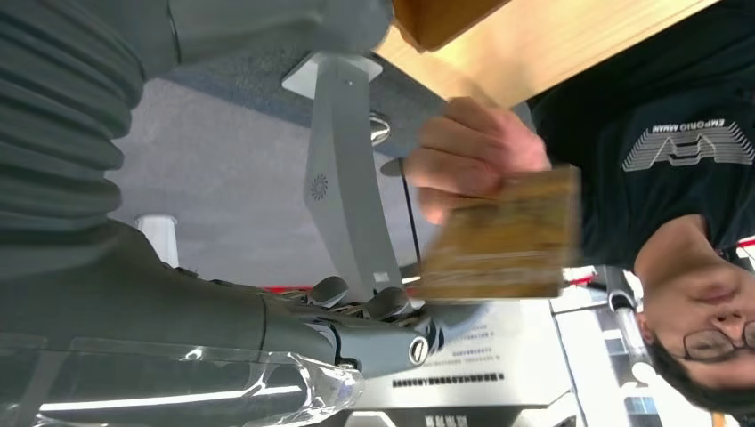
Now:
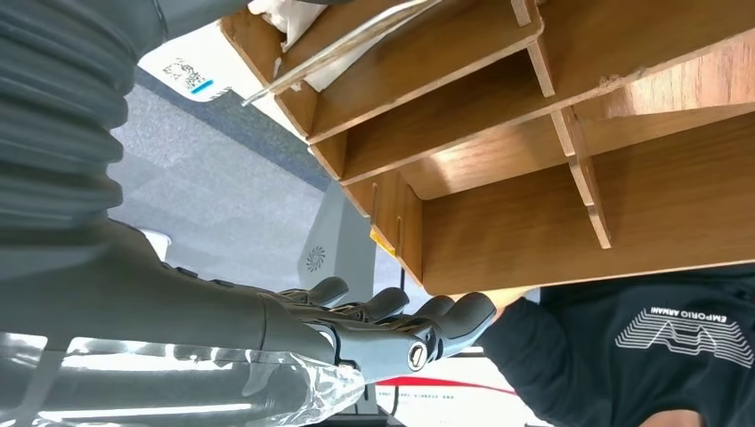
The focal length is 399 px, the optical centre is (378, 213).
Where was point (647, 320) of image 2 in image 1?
[649, 140]
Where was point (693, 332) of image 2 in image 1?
[692, 142]
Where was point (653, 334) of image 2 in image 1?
[655, 152]
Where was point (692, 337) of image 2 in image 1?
[692, 147]
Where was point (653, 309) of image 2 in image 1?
[654, 128]
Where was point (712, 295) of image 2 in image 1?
[711, 98]
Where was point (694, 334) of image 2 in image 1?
[693, 143]
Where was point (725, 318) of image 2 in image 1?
[723, 122]
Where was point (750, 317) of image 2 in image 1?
[750, 113]
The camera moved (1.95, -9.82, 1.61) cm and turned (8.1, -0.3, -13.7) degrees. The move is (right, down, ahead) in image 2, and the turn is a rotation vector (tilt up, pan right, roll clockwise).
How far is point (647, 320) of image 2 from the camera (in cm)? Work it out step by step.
Same point in image 1: (649, 140)
Lens distortion: small
Corrected for the turn = (649, 140) rotated by (-8.1, 0.3, 13.7) degrees = (654, 263)
Disparity in y = 263 - 320 = -57 px
Pixels from centre = 263 - 213 = 50 px
Depth = (focal length * move down - pixels from centre * move ahead) / disparity = (399 * (-9.82) - 50 * 1.61) / (-57) = (-3918.18 - 80.5) / (-57) = -3998.68 / (-57) = 70.2 cm
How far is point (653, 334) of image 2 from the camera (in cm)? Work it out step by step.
Same point in image 1: (655, 152)
Lens distortion: small
Corrected for the turn = (655, 152) rotated by (-8.1, 0.3, 13.7) degrees = (658, 276)
Disparity in y = 276 - 334 = -58 px
Pixels from centre = 276 - 213 = 63 px
Depth = (focal length * move down - pixels from centre * move ahead) / disparity = (399 * (-9.82) - 63 * 1.61) / (-58) = (-3918.18 - 101.43) / (-58) = -4019.61 / (-58) = 69.3 cm
